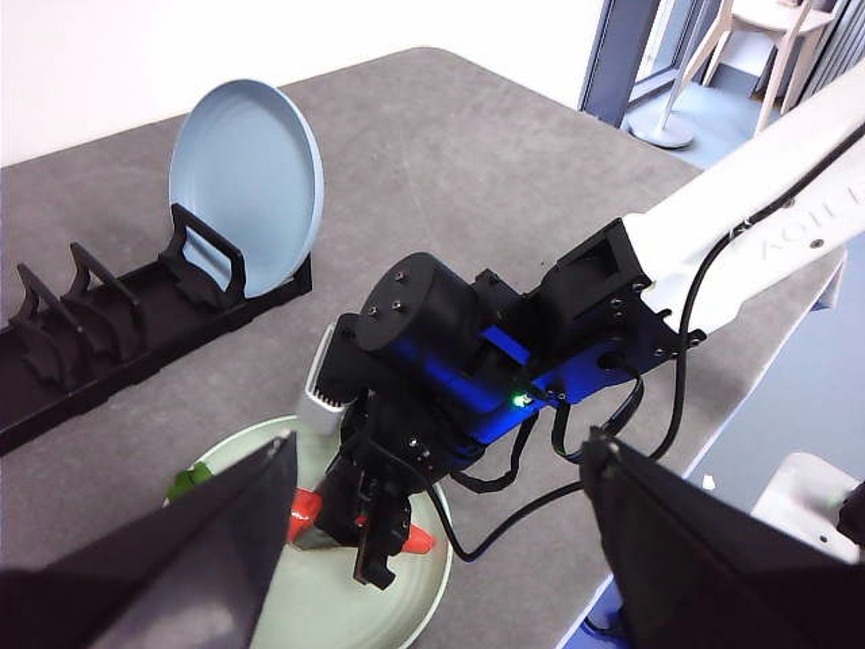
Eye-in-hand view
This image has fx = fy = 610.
approach-axis distance from the gripper tips to the carrot seen at (308,511) (cm) ... 21.9
hand lateral shift for the carrot seen at (308,511) (cm; positive means right) ... -8.7
